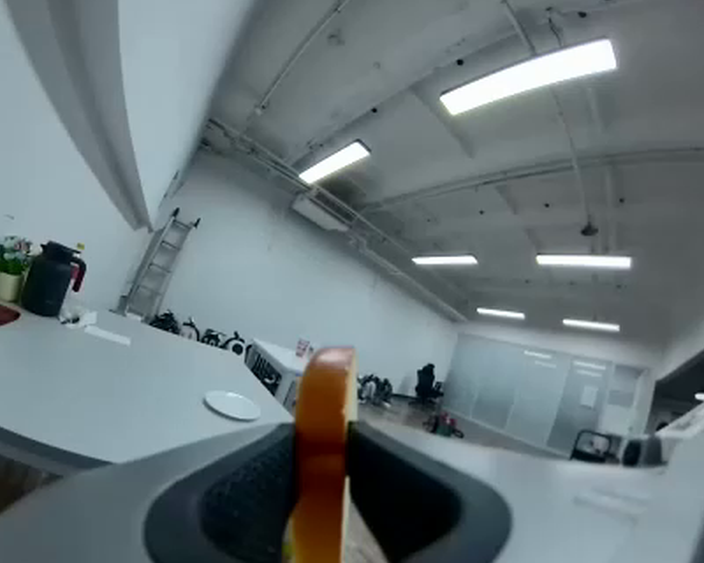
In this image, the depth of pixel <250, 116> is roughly 2.653 meters.
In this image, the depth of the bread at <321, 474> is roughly 0.097 meters.
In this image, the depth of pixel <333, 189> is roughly 4.421 meters.
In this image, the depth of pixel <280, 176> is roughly 3.952 meters.
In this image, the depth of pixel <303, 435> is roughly 0.100 meters.
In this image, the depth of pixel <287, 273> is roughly 4.367 meters.
